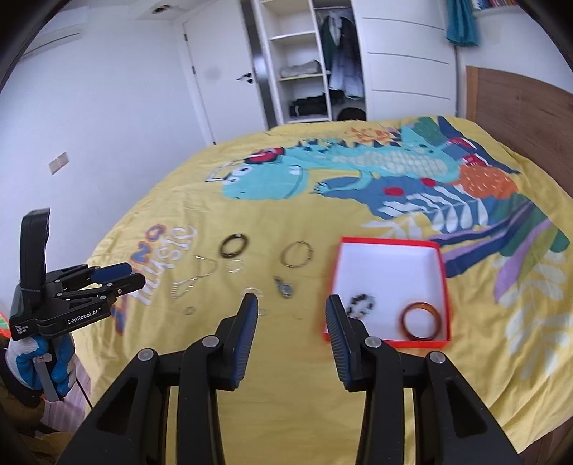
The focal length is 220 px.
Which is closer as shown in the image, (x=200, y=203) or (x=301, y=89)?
(x=200, y=203)

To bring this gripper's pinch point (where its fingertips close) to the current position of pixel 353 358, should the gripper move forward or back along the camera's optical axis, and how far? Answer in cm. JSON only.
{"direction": "back", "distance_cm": 5.8}

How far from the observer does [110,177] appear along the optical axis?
4.221ft

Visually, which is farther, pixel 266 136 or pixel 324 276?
pixel 266 136

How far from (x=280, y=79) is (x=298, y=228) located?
1.49 meters

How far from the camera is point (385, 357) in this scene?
2.66 inches

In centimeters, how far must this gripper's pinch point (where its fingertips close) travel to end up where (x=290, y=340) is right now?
24.3

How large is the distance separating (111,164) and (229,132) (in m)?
1.32

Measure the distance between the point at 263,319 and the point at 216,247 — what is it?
0.25 meters

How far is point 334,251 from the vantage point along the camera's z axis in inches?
18.10

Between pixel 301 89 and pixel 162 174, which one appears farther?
pixel 162 174

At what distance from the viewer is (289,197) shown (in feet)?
2.11

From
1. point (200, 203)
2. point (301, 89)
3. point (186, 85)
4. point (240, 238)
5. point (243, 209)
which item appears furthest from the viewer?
point (186, 85)

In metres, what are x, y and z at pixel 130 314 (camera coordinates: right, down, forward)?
(-0.383, 0.167, 0.405)

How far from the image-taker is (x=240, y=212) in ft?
2.06

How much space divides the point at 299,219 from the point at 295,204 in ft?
0.24

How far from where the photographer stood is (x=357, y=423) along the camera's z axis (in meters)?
0.22

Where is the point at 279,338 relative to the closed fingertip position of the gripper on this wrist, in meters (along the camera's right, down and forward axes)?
(-0.021, 0.120, 0.216)

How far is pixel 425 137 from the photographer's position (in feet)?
2.75

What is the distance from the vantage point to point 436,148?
0.74 meters

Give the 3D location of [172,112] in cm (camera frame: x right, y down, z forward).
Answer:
(-125.5, -138.6, 177.5)

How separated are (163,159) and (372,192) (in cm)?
205.6

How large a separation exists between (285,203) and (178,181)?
659mm

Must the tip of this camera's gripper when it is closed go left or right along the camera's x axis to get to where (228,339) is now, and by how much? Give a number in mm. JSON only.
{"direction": "left", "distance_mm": 26}

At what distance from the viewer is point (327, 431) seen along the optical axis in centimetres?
21.9

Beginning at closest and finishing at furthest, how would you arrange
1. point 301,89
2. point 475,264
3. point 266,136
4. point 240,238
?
point 475,264 → point 240,238 → point 266,136 → point 301,89

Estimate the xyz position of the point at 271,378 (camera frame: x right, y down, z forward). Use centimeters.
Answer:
(-3.0, 20.5, 29.2)
